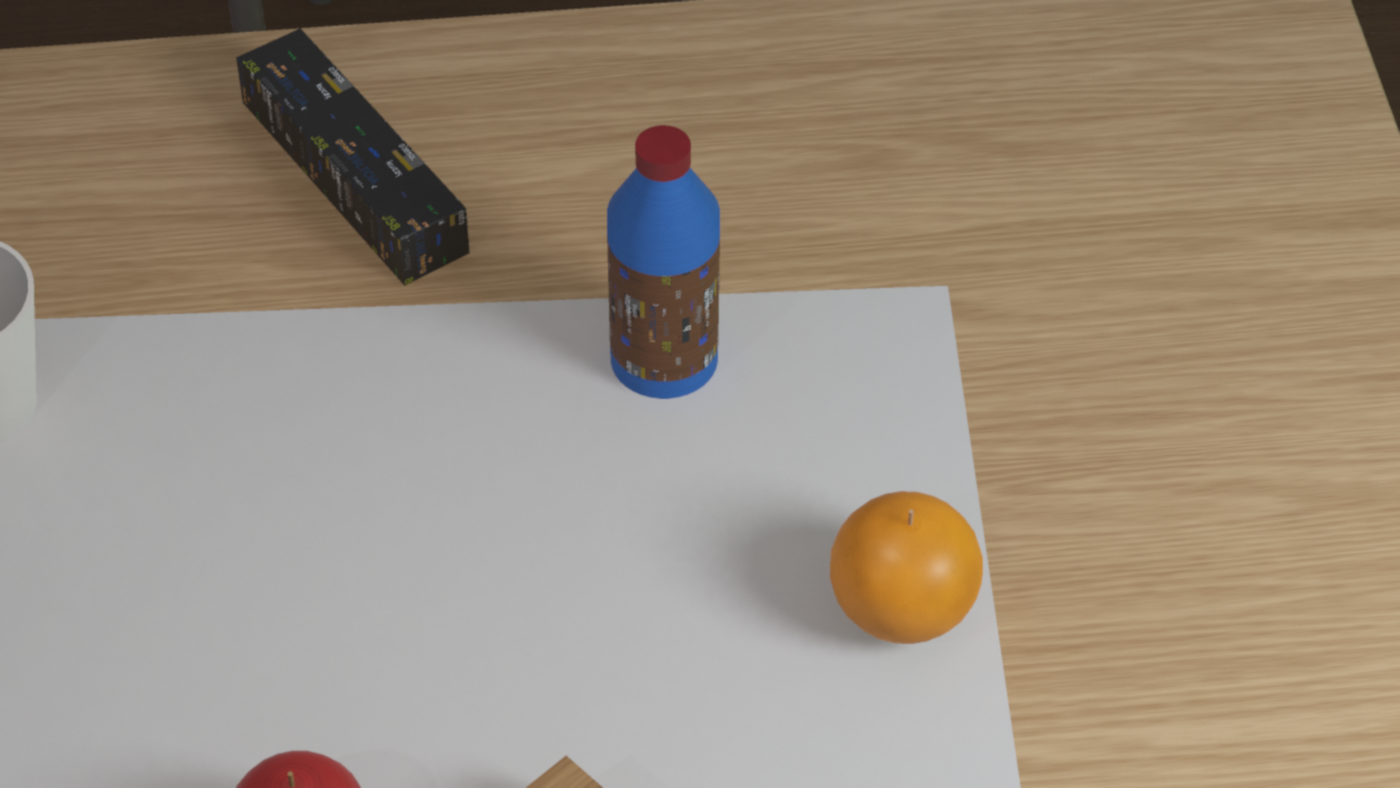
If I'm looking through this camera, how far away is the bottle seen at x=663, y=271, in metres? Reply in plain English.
The estimated depth of the bottle seen at x=663, y=271 from the camera is 1.68 m.
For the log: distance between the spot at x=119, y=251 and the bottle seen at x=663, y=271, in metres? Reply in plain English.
The segment joining the spot at x=119, y=251 and the bottle seen at x=663, y=271 has a length of 0.36 m.
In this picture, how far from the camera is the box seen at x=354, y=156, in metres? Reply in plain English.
From where the picture was taken, the box seen at x=354, y=156 is about 1.83 m away.
